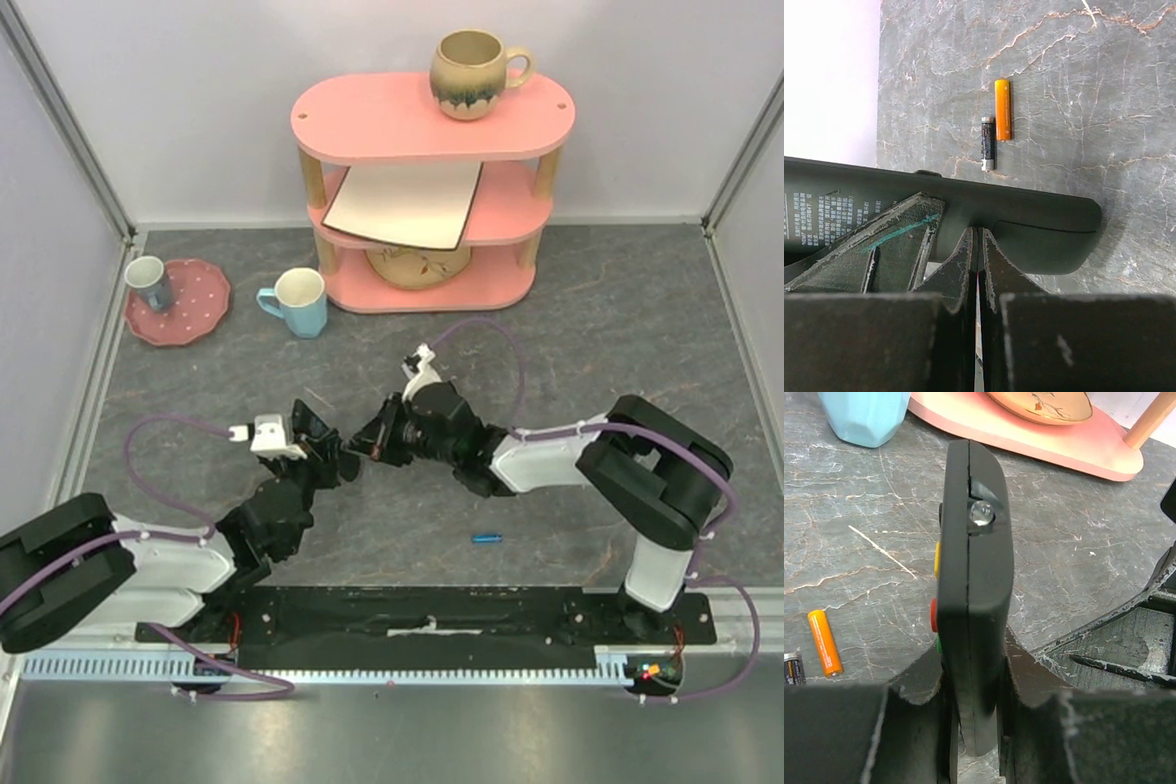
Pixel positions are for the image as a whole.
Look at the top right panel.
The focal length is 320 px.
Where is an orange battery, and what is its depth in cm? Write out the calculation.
Position in the image: (1001, 109)
Edges: (1002, 79), (1004, 140)
Size in pixels = √((1004 - 1002)² + (140 - 79)²) = 61 px
Actual size ≈ 4.3 cm
Distance from the camera = focal length · actual size / size in pixels = 320 · 4.3 / 61 = 22.6 cm
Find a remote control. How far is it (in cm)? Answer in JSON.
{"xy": [1032, 229], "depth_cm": 16.2}
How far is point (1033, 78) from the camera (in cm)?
21.0
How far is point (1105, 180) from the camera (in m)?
0.17
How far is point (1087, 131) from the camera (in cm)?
17.8
